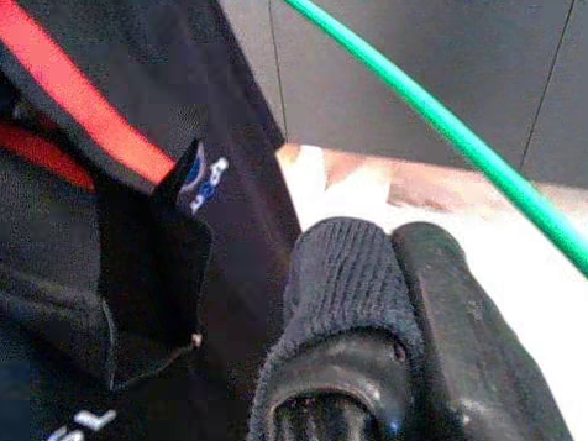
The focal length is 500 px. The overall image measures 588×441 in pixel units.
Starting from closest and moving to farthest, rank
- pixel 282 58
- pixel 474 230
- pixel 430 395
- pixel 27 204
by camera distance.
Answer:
1. pixel 430 395
2. pixel 27 204
3. pixel 282 58
4. pixel 474 230

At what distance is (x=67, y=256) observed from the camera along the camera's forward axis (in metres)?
0.176

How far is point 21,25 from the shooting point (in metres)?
0.159

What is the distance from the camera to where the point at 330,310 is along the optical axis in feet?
0.204

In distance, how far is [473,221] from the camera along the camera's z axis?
947 mm

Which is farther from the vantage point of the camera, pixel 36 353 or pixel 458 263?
pixel 36 353

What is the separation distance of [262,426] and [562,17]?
632 millimetres

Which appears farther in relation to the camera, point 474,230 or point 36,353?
point 474,230

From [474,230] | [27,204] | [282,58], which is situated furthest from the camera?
[474,230]

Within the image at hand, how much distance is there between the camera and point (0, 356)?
164mm

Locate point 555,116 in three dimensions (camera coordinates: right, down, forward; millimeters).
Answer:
(350, -139, 653)

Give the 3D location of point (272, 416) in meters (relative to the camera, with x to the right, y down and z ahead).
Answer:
(-0.002, 0.023, 0.058)

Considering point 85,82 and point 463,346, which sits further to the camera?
point 85,82

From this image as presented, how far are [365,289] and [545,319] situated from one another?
2.845ft

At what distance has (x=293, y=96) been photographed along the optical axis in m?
0.771

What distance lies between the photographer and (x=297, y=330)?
6.2cm

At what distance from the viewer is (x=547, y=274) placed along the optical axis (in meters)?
0.864

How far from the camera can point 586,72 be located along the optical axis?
591 millimetres

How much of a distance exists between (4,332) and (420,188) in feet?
3.045

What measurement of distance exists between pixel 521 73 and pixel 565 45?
58 millimetres

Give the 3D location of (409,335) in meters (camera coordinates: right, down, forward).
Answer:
(0.014, 0.014, 0.061)

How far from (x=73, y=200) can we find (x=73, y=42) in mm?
56

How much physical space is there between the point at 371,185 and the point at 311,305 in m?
0.991
